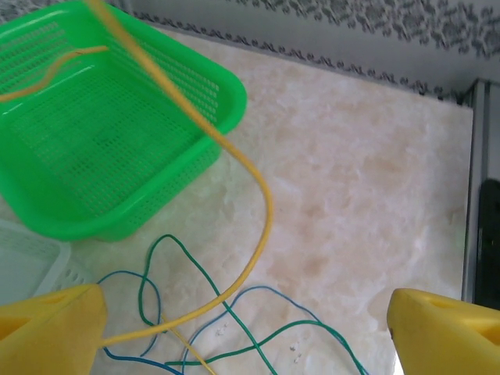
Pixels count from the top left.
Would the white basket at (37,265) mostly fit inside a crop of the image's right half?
No.
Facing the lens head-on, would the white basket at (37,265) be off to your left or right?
Right.
